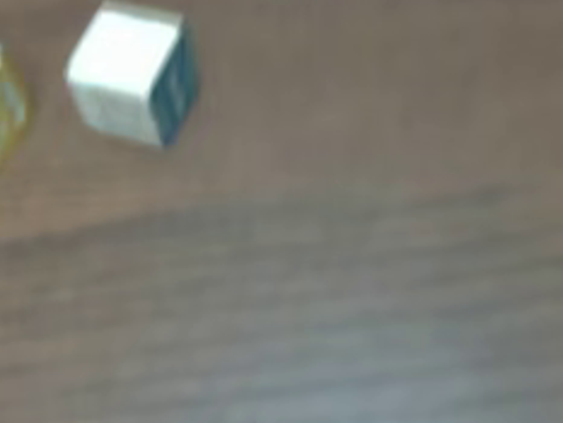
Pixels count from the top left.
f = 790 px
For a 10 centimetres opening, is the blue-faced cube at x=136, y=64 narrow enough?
Yes.

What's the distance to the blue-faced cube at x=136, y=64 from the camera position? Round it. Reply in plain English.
The distance between the camera and the blue-faced cube at x=136, y=64 comes out to 26 centimetres.

